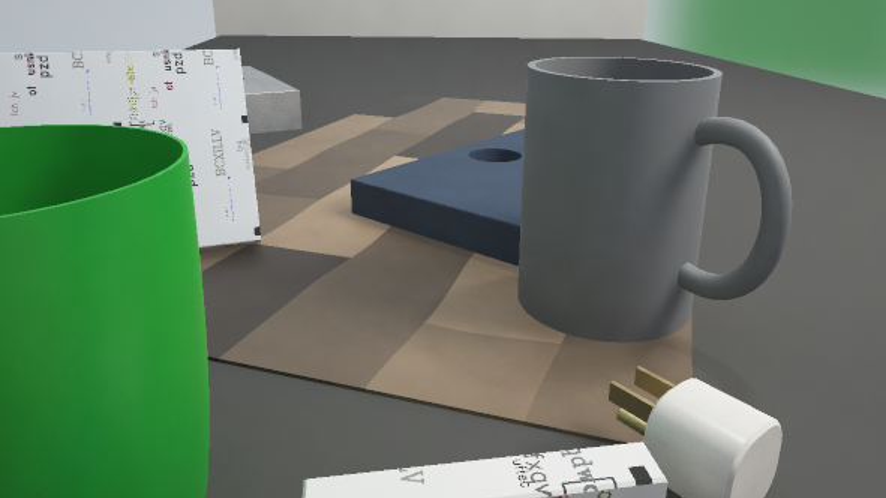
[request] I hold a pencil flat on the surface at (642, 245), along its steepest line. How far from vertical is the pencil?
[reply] 0 degrees
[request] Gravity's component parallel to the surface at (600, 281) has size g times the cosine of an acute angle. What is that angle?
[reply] 0 degrees
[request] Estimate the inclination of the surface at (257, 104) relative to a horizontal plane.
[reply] 90 degrees
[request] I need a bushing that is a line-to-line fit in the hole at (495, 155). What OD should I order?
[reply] 3.7 centimetres
